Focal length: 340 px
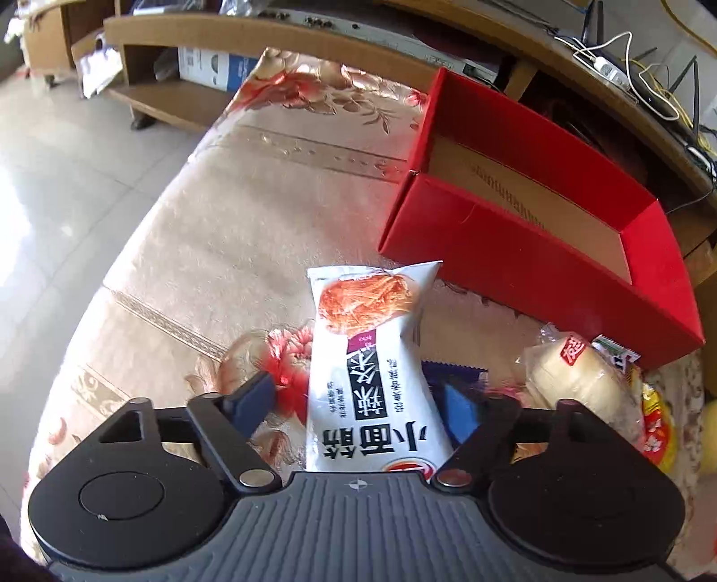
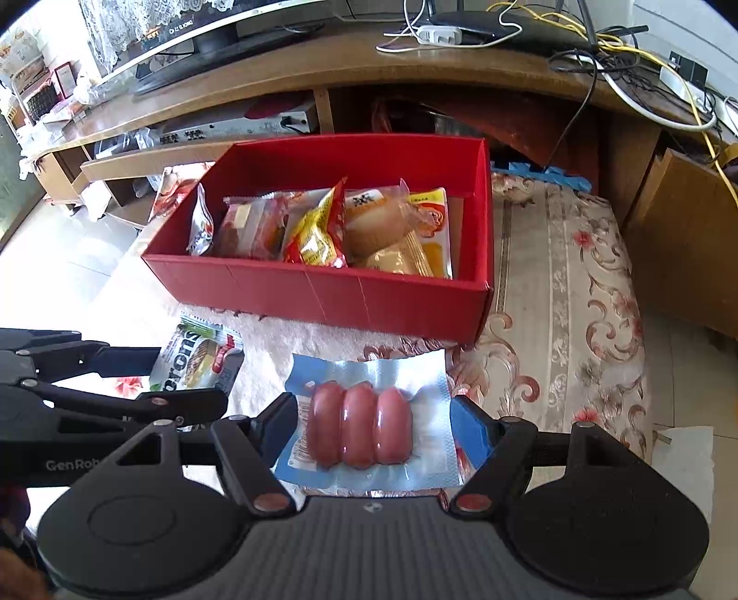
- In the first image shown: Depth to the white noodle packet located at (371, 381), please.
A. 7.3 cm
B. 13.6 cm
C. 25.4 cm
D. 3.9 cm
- B. 13.6 cm
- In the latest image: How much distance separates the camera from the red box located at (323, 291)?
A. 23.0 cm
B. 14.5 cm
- A. 23.0 cm
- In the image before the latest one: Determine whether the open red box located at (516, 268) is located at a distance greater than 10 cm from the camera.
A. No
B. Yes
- B. Yes
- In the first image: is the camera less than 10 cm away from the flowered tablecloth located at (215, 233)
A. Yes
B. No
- B. No
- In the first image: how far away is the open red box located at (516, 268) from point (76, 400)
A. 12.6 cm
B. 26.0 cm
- B. 26.0 cm
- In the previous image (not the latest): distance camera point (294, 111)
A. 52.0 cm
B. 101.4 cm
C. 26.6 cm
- C. 26.6 cm
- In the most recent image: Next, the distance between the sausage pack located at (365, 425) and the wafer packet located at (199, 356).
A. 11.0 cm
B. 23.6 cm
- A. 11.0 cm
